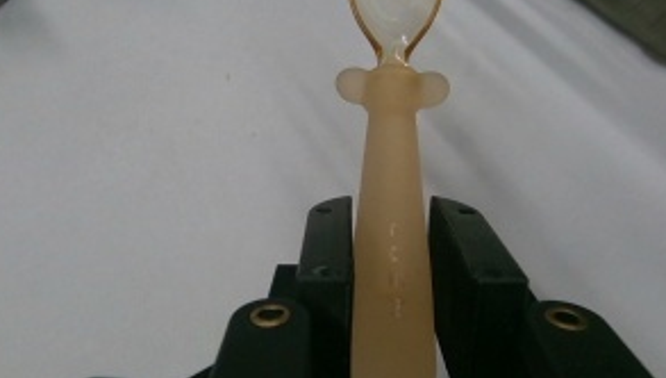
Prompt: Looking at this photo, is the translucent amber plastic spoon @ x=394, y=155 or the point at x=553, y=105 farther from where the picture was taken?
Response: the point at x=553, y=105

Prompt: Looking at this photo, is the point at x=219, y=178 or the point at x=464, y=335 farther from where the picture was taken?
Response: the point at x=219, y=178

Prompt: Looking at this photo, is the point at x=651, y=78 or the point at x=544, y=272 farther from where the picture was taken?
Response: the point at x=651, y=78

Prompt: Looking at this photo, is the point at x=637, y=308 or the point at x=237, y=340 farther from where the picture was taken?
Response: the point at x=637, y=308

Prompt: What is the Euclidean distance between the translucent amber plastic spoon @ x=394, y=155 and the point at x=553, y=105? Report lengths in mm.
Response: 101 millimeters

